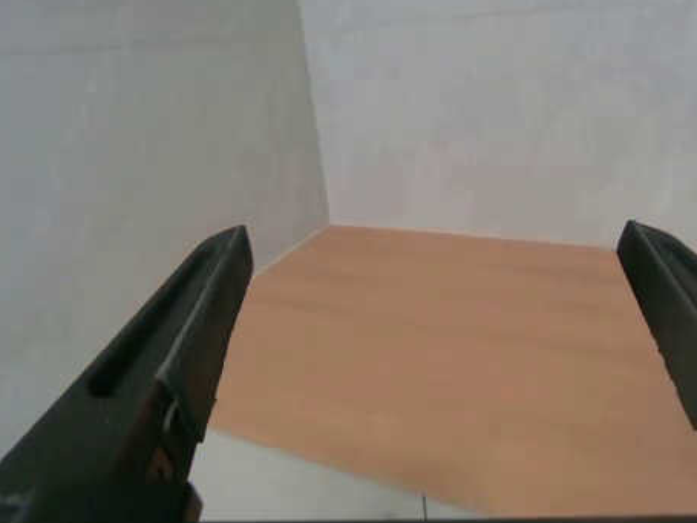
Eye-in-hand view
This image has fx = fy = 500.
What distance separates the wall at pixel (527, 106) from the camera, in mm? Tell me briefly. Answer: The wall at pixel (527, 106) lies at roughly 832mm from the camera.
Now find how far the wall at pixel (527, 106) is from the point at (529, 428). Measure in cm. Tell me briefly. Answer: A string stretched from the point at (529, 428) to the wall at pixel (527, 106) would measure 57.9cm.
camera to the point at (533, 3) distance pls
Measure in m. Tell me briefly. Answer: Along the camera's viewing axis, the point at (533, 3) is 0.763m out.
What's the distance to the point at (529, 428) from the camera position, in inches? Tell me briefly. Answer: From the viewpoint of this photo, the point at (529, 428) is 18.7in away.
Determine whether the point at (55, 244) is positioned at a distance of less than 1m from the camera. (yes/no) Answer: yes
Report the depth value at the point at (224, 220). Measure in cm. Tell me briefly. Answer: In camera coordinates, the point at (224, 220) has a depth of 84.0cm.
